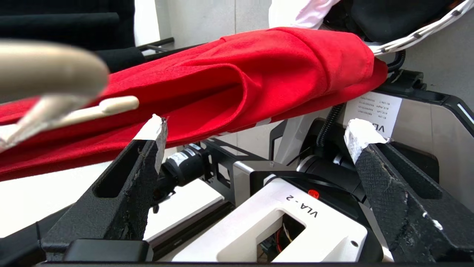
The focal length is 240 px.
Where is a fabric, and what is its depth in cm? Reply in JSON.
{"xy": [297, 13], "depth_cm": 45.1}
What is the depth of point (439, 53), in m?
0.56
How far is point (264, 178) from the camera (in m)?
0.49
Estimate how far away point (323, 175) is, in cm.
48.5
